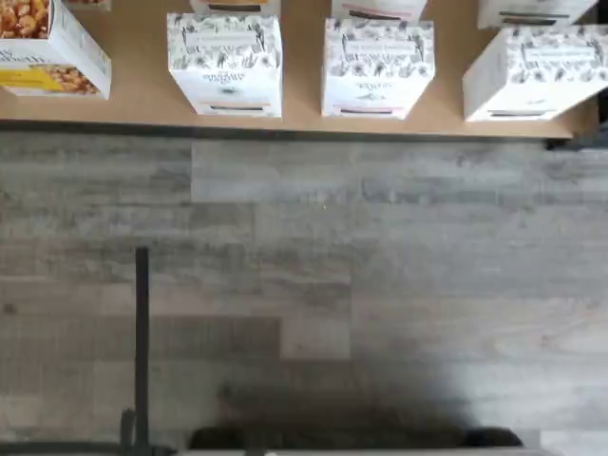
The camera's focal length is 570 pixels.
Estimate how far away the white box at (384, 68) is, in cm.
63.2
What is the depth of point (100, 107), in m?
0.810
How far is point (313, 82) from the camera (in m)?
0.818
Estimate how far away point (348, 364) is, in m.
0.862
